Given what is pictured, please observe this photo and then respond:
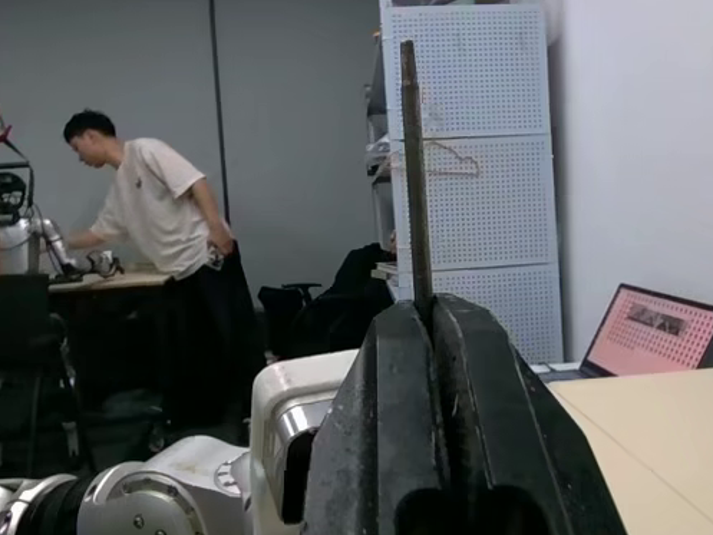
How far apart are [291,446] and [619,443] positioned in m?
0.576

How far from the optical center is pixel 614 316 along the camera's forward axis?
4.324 feet

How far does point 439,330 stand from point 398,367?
17 millimetres

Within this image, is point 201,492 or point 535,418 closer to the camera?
point 535,418

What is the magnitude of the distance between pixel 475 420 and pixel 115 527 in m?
0.227

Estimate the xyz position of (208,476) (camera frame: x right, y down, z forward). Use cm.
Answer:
(-6.2, 8.8, 23.8)

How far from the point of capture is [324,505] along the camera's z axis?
0.060m

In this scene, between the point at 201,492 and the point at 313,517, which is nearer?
the point at 313,517

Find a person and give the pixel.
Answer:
(152, 223)

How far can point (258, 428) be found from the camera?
164 millimetres

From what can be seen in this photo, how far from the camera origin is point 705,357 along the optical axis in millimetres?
1046

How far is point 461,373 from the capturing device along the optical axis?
7.4 centimetres

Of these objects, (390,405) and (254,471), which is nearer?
(390,405)

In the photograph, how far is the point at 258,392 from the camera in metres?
0.163

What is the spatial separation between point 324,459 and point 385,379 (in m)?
0.013

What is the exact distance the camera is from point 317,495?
62 millimetres

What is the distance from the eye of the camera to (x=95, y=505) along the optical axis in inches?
9.55

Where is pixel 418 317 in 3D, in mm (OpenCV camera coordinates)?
(10, 8, 89)
